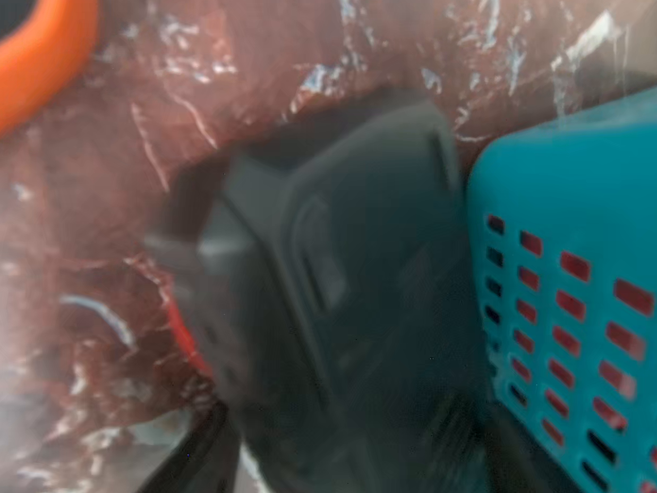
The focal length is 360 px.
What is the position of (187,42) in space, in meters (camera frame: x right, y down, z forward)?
(-0.028, -0.039, 0.072)

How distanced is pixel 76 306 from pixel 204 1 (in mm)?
63

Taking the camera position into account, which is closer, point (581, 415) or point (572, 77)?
point (581, 415)

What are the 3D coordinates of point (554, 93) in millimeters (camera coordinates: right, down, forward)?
(93, -59, 136)

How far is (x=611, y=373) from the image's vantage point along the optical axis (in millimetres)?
80

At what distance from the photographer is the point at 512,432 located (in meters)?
0.08

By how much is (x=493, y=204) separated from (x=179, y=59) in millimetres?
91

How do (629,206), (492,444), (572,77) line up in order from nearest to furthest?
(629,206), (492,444), (572,77)

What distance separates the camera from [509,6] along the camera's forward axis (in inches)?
4.32

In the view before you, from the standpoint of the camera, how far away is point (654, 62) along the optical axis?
170mm

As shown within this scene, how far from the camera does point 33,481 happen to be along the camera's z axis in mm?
86

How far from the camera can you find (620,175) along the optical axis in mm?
70

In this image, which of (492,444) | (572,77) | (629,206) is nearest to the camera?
(629,206)

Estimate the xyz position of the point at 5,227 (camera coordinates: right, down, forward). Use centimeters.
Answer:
(-5.7, -0.4, 6.9)

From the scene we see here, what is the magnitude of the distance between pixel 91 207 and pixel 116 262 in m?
0.01

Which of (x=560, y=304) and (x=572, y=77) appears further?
(x=572, y=77)

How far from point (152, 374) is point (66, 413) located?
1.7 cm

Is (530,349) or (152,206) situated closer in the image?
(152,206)

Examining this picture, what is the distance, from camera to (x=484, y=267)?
0.12 m

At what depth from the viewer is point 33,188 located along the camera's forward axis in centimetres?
6.9

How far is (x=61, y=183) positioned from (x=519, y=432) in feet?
0.34

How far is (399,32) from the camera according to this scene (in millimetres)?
93
